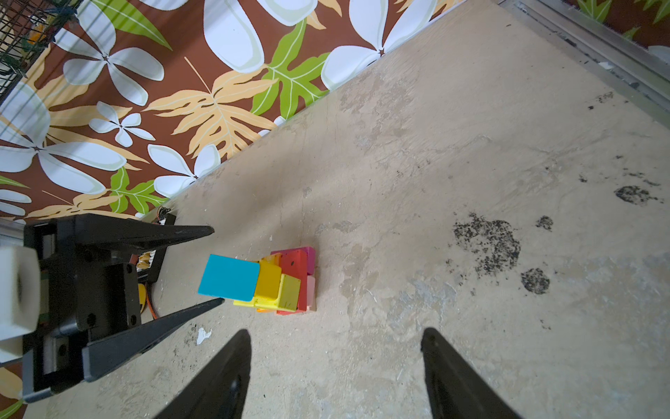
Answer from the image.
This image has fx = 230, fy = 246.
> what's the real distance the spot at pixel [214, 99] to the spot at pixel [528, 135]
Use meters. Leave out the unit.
0.493
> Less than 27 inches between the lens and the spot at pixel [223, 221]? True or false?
true
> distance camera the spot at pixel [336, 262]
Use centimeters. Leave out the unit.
28.6
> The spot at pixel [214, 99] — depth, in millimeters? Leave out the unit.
451
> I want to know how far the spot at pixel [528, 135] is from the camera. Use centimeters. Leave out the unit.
23.9
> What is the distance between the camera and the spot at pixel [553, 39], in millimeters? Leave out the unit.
273
